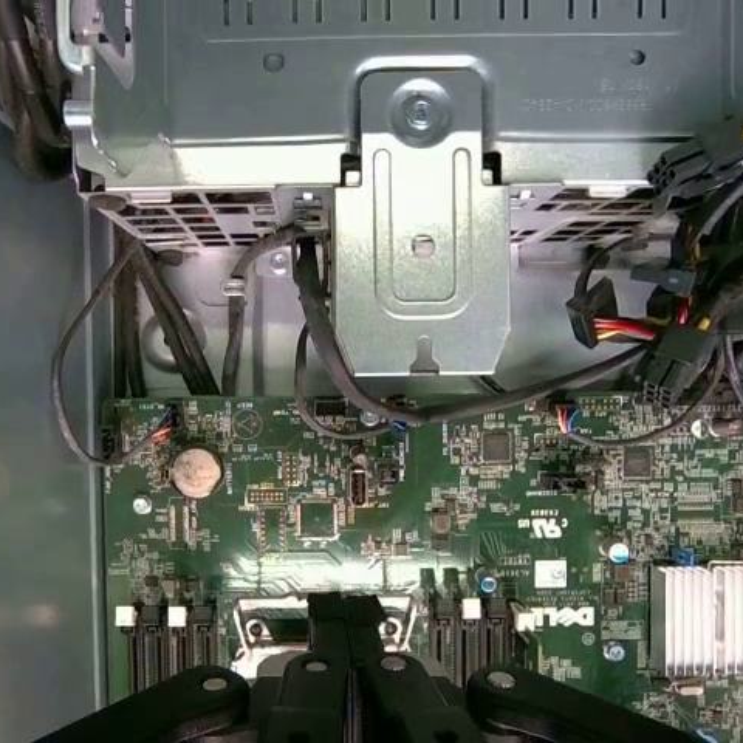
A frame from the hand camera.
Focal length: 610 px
Sliding the coin battery seen at (x=194, y=469) straight sideways in the image until it meets the metal drive cage, which direction would it travel: left or right?
Answer: Right
If the robot exchanged the positions of the metal drive cage and the coin battery seen at (x=194, y=469), would the coin battery seen at (x=194, y=469) appear on the right or left of the metal drive cage?
Answer: Right
